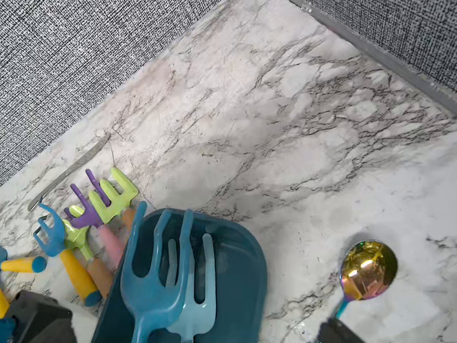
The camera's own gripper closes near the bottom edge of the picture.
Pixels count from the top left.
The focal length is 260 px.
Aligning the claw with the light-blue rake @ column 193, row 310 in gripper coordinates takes 0.4 cm left and 15.8 cm down.
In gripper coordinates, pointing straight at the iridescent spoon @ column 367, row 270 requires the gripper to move down.
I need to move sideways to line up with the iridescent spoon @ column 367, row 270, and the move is 14.9 cm right.
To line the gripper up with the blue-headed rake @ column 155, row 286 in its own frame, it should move 4.1 cm left and 10.2 cm down.
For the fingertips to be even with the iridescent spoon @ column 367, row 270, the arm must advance 11.2 cm.
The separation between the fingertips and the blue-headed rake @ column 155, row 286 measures 16.4 cm.
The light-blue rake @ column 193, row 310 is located 21.4 cm from the end effector's fingertips.
